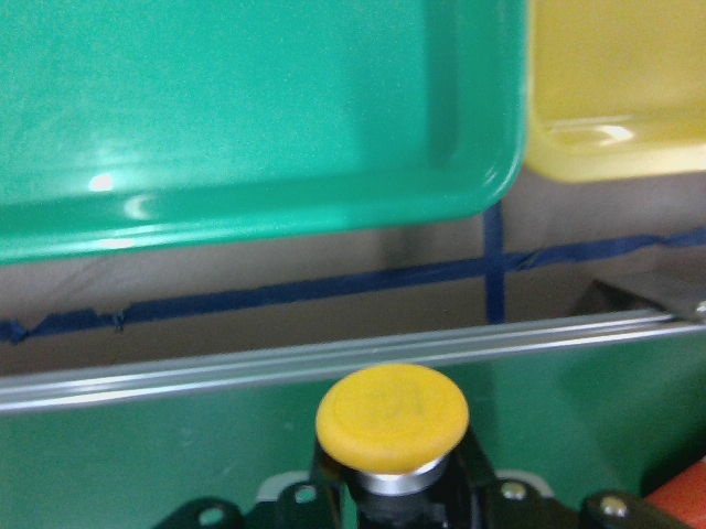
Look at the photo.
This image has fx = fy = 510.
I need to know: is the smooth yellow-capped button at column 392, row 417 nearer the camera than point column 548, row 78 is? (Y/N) Y
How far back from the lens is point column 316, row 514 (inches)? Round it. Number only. 4
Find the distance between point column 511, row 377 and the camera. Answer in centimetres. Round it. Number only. 21
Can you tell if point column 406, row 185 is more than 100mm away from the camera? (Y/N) Y
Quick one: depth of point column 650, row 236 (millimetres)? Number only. 270
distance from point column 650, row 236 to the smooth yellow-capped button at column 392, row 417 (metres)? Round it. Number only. 0.20
